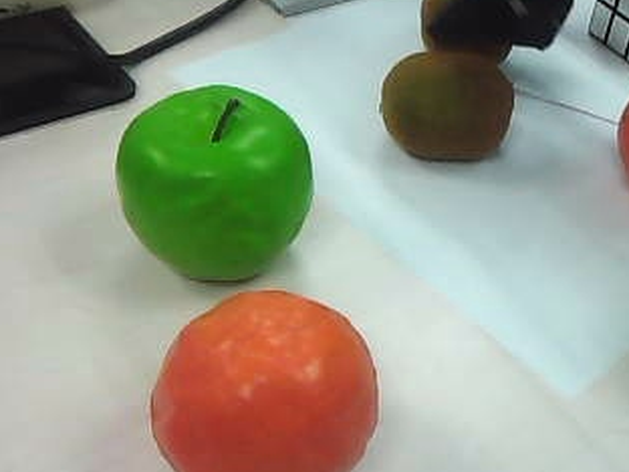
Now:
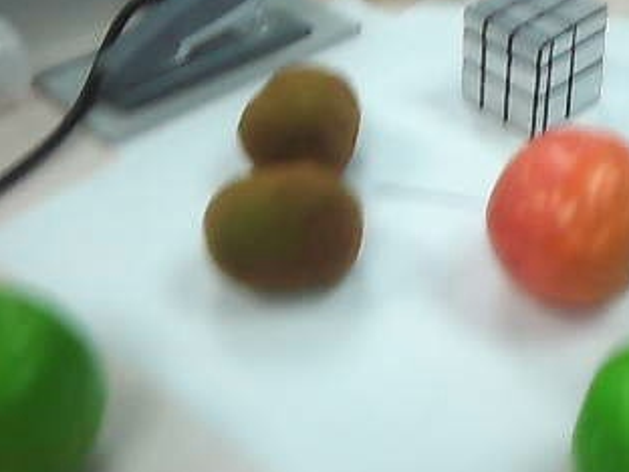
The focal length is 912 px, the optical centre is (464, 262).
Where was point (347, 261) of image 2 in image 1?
[496, 142]
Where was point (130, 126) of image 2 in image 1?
[297, 4]
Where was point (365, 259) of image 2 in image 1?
[508, 146]
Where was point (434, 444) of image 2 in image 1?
[559, 291]
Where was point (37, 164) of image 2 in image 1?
[221, 19]
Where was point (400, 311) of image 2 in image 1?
[532, 189]
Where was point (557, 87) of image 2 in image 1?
out of view
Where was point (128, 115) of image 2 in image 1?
out of view
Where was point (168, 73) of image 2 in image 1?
out of view
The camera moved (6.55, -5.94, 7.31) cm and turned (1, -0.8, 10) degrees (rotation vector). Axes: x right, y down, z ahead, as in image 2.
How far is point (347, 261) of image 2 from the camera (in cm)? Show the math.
In image 1: (496, 142)
Lens distortion: small
Without the rotation = (496, 142) rotated by (-1, 0.8, -10) degrees = (489, 153)
Parallax in x = 489 - 347 = 142 px
Pixels from centre = 489 - 464 = 25 px
Depth = (focal length * move right - pixels from centre * move ahead) / parallax = (912 * 6.55 - 25 * 7.31) / 142 = (5973.6 - 182.75) / 142 = 5790.85 / 142 = 40.8 cm
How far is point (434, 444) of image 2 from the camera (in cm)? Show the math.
In image 1: (559, 291)
Lens distortion: small
Without the rotation = (559, 291) rotated by (-1, 0.8, -10) degrees = (577, 289)
Parallax in y = 289 - 444 = -155 px
Pixels from centre = 289 - 262 = 27 px
Depth = (focal length * move down - pixels from centre * move ahead) / parallax = (912 * (-5.94) - 27 * 7.31) / (-155) = (-5417.28 - 197.37) / (-155) = -5614.65 / (-155) = 36.2 cm
